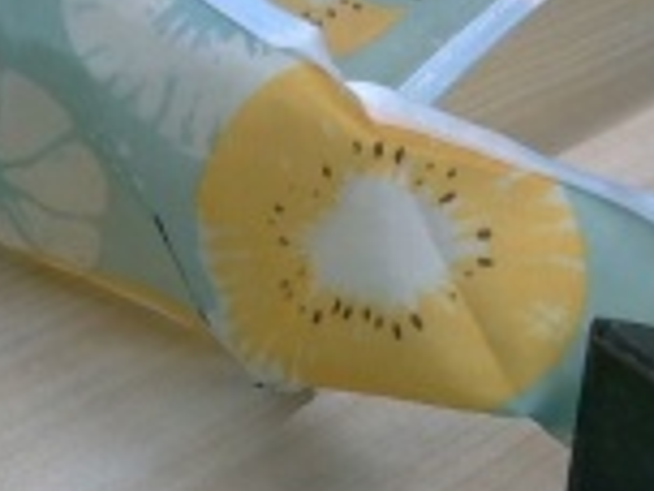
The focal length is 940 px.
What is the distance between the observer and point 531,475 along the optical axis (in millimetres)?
157

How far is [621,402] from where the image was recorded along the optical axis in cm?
9.0

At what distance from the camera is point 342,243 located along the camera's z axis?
0.386 feet

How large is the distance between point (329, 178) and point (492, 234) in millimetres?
21

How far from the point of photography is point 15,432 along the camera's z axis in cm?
14.2

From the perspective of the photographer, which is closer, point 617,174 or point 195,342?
point 195,342

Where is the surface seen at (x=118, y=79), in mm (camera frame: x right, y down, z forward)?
(-28, -22, 124)

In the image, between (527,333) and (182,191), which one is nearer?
(527,333)

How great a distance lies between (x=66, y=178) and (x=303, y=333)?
1.71 inches

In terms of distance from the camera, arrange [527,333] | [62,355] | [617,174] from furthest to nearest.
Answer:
1. [617,174]
2. [62,355]
3. [527,333]

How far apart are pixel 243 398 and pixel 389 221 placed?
0.056 m

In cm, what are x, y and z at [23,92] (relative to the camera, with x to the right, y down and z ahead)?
(-4.4, -2.2, 13.1)

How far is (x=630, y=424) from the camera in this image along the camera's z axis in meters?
0.089

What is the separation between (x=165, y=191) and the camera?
4.96 inches

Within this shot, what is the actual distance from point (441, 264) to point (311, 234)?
0.017 meters

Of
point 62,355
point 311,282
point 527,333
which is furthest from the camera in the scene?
point 62,355

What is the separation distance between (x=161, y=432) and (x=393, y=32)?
84 mm

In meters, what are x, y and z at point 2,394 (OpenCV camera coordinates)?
(-0.053, 0.024, 0.146)

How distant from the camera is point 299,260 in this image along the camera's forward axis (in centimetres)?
12.1

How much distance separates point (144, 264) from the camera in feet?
0.452

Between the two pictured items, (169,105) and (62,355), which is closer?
(169,105)

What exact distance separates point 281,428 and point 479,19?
0.263 feet

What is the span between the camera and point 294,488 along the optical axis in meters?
0.146
